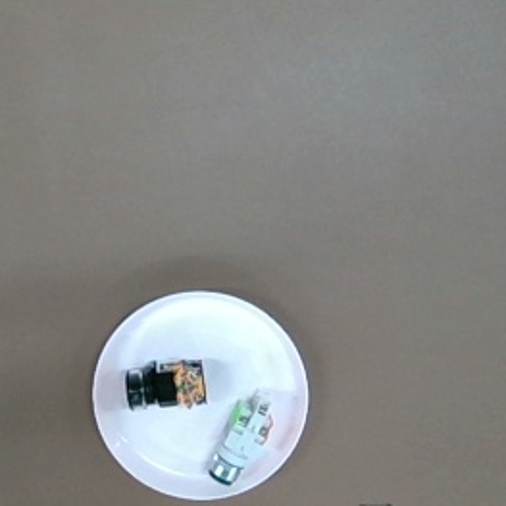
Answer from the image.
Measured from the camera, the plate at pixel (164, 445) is 65.7 cm away.
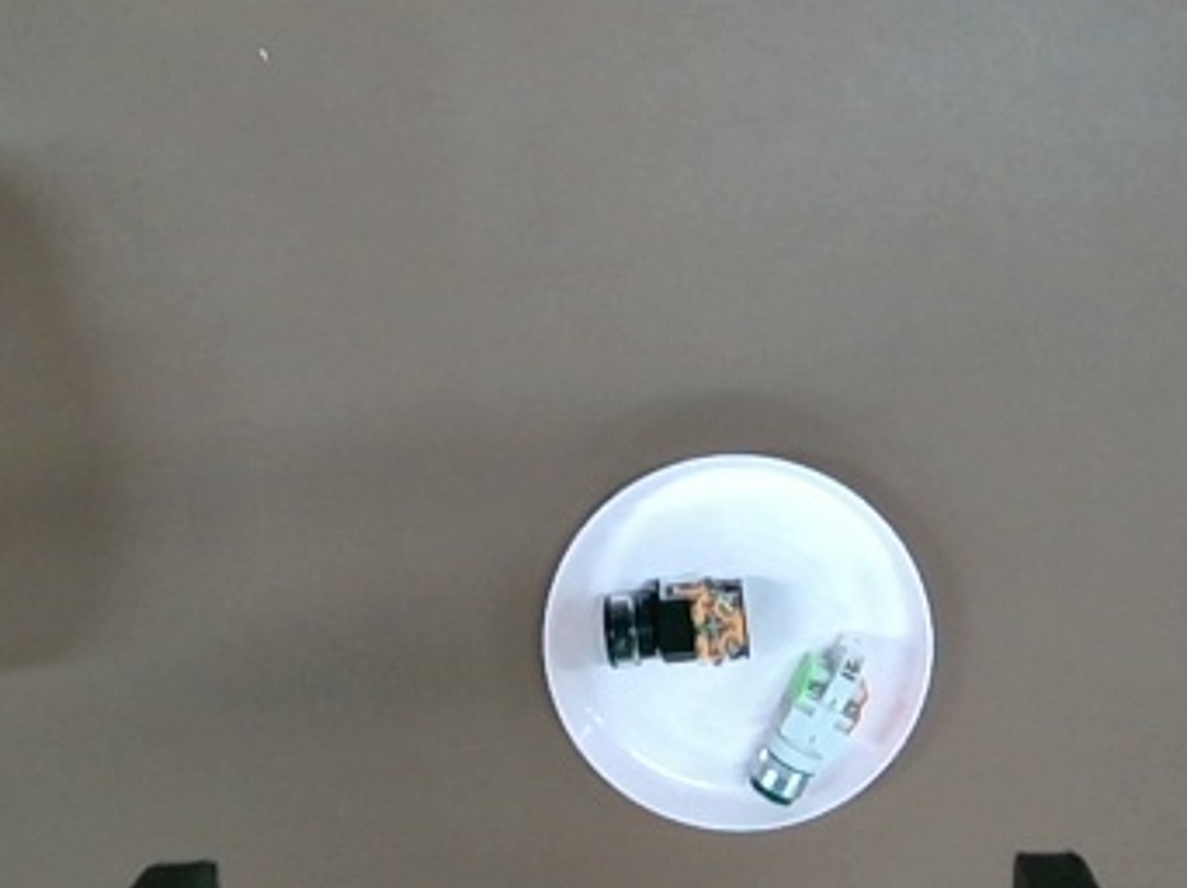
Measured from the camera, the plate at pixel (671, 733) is 65.7 cm away.
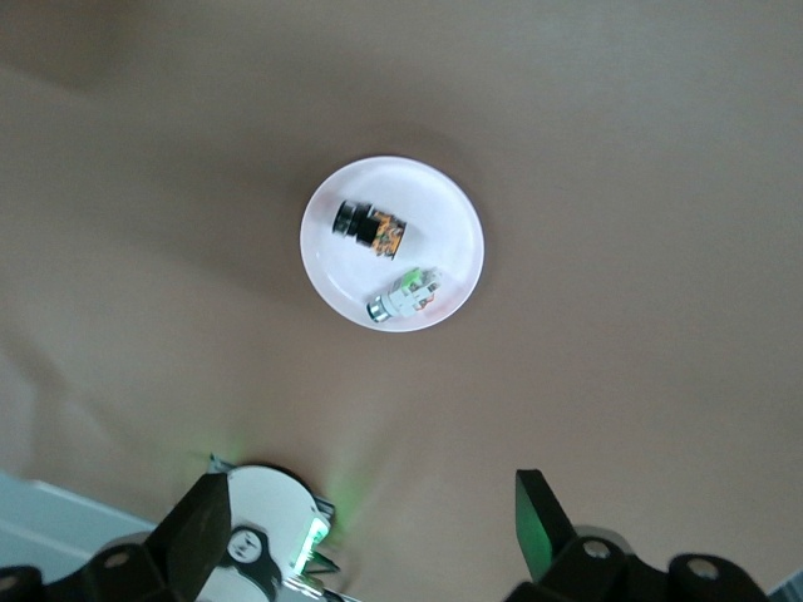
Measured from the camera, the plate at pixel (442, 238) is 48.5 cm away.
